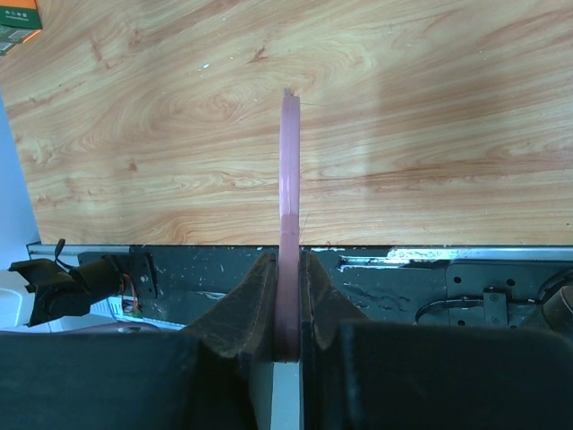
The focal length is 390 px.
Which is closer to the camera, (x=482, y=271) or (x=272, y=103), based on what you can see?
(x=482, y=271)

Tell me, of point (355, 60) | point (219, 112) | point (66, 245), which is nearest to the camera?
point (355, 60)

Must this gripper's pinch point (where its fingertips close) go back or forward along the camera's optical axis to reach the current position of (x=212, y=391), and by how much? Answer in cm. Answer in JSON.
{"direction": "back", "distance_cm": 10.7}

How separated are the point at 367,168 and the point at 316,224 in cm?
8.2

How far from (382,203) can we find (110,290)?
1.482 ft

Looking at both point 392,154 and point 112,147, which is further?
point 112,147

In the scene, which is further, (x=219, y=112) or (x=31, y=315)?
(x=31, y=315)

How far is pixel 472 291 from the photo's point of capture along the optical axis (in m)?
0.325

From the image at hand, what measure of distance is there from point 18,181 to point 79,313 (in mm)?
392

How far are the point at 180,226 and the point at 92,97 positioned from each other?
0.240 meters

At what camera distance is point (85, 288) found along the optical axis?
0.553 meters

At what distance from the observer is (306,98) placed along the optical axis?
37.6 centimetres

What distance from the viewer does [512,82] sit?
28.2 centimetres

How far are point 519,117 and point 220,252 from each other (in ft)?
1.148

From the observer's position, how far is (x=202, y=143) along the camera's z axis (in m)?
0.464

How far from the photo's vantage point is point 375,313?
38.4cm

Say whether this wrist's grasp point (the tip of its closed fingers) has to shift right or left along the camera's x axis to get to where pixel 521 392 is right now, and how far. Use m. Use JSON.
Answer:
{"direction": "right", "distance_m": 0.024}

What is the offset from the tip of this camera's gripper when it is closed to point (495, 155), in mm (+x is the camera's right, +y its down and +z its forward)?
(170, -64, 150)

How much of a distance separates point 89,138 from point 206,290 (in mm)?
304

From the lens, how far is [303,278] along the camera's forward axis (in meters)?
0.110

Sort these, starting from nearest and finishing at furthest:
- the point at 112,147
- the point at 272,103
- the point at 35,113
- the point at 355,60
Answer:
the point at 355,60 → the point at 272,103 → the point at 112,147 → the point at 35,113

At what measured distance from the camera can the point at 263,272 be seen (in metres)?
0.116

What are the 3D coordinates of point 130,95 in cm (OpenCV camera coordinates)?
(-21.1, -16.1, 51.5)

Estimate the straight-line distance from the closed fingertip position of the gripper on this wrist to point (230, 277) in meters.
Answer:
0.349

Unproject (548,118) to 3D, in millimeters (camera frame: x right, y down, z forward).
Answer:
(190, -70, 275)

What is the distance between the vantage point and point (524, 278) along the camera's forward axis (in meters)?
0.300

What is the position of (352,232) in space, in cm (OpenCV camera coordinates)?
(6.5, 1.7, 38.3)
